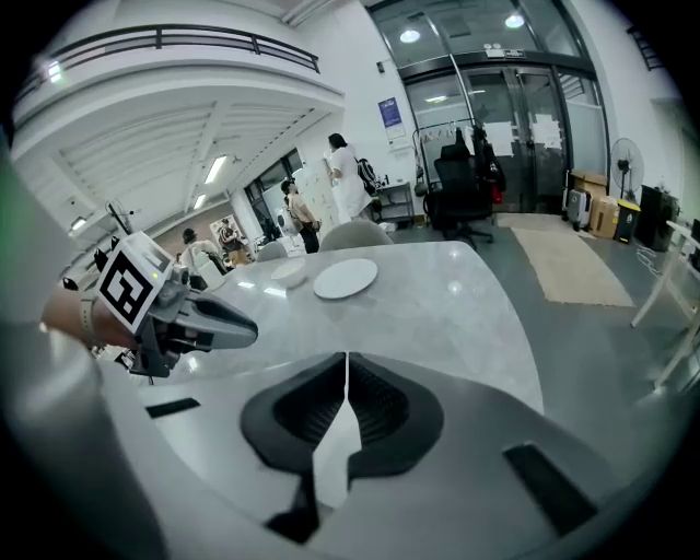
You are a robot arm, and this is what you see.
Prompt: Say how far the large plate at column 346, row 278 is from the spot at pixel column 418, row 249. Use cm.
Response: 20.3 cm.

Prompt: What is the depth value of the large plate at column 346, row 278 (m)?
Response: 0.396 m.

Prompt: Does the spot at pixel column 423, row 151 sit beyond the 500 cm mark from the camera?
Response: No.

